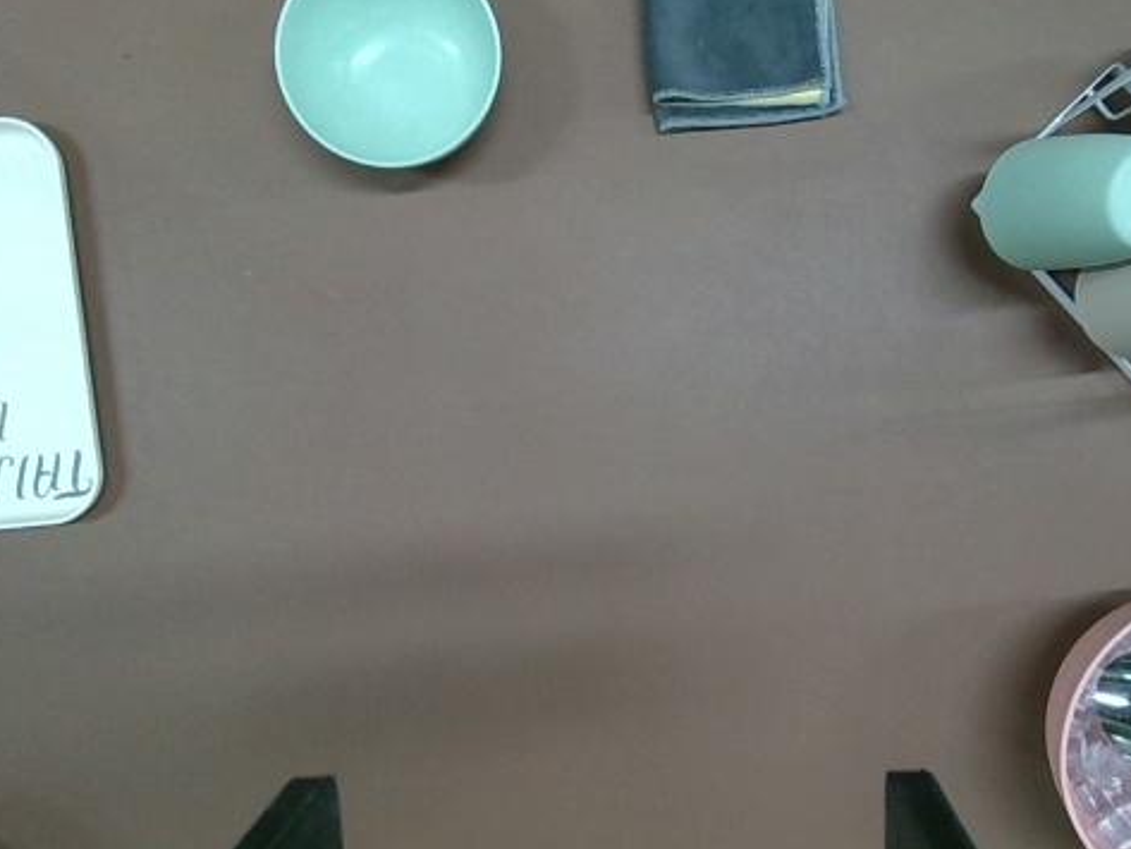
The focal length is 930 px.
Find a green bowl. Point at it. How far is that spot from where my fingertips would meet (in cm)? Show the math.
Where the fingertips would meet: at (616, 787), depth ≈ 16.4 cm
Green bowl: at (388, 41), depth ≈ 58.7 cm
Forward = object depth - fingertip depth = 58.7 - 16.4 = 42.3 cm
Right of the fingertips ≈ -17.3 cm
Down from the fingertips ≈ -32.1 cm
Distance = sqrt(forward^2 + right^2 + down^2) = sqrt(42.3^2 + (-17.3)^2 + (-32.1)^2) = 55.8 cm
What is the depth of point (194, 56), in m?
0.60
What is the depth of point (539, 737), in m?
0.62
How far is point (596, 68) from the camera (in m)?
0.60
